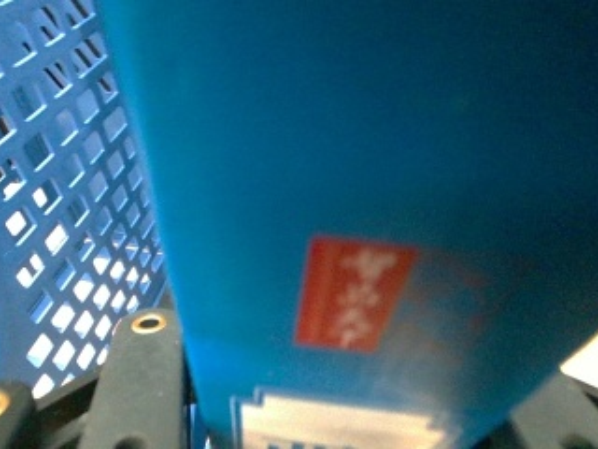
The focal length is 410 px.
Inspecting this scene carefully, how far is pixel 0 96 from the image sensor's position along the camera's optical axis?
128 millimetres

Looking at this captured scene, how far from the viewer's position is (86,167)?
7.22 inches

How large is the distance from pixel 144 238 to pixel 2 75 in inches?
5.44

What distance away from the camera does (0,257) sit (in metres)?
0.141

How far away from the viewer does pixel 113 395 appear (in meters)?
0.062

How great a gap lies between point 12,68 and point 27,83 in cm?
1.1

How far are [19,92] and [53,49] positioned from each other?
2.5 centimetres

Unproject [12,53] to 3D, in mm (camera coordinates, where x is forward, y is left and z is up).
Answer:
(130, 99, 59)

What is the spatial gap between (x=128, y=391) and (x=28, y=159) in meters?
0.133

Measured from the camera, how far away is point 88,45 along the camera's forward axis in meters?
0.171

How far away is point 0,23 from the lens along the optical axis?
12.1 cm

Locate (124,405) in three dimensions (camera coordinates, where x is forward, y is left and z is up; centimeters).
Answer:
(6.0, 2.7, -2.8)

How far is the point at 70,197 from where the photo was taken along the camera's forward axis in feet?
0.588

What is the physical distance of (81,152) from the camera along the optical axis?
0.182 m

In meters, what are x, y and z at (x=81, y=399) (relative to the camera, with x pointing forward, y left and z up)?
(0.070, 0.040, -0.032)

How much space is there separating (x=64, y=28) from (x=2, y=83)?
0.130 ft

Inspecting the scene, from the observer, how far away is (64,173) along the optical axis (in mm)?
174
